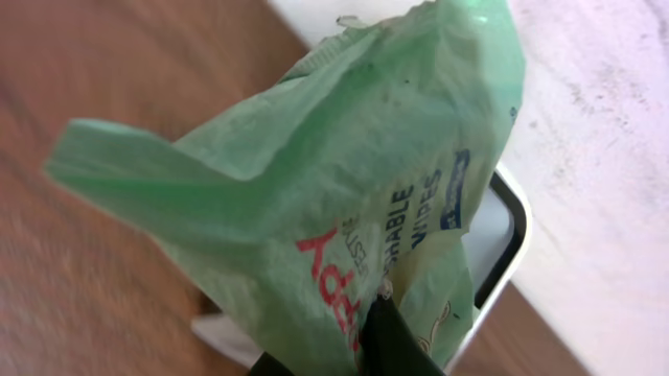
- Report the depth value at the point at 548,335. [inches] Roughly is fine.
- 12 inches.
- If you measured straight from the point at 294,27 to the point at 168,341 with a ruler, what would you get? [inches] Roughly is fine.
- 7 inches.
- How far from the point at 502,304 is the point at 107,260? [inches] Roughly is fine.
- 11 inches.
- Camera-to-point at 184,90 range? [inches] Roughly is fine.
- 6 inches.
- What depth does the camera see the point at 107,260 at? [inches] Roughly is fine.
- 5 inches.
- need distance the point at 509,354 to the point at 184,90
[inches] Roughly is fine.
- 12 inches.
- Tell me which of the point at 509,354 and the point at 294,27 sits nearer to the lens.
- The point at 294,27.
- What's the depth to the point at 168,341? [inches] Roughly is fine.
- 5 inches.
